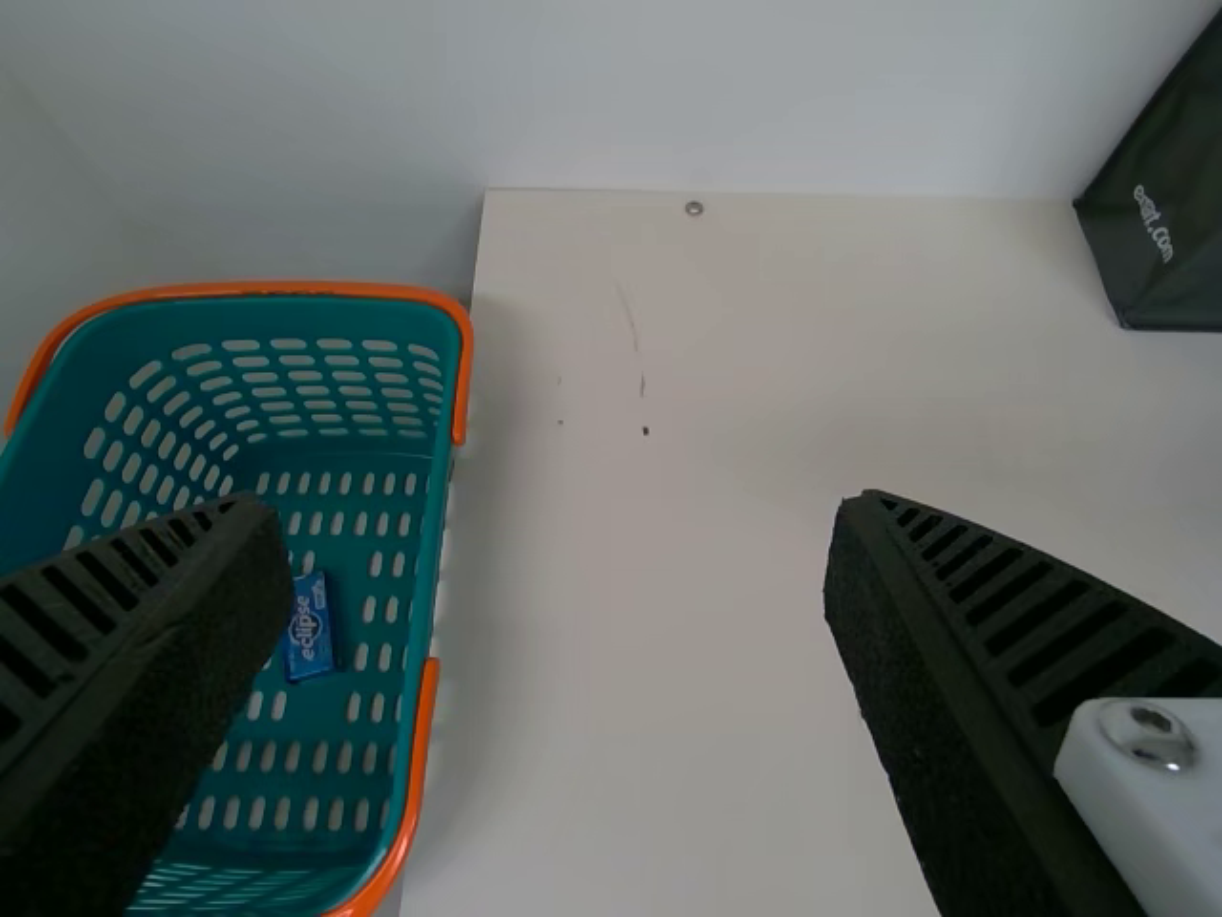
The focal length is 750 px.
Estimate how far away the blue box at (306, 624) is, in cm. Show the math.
Real size ≈ 7.6 cm
Edges: (304, 576), (310, 677)
Size in the image = √((310 − 304)² + (677 − 576)²) = 101 px
Distance = focal length × real size ÷ size in the image = 750 × 7.6 ÷ 101 = 56.4 cm
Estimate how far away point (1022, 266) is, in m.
0.58
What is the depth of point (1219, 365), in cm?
54.3
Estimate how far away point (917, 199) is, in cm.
61.3
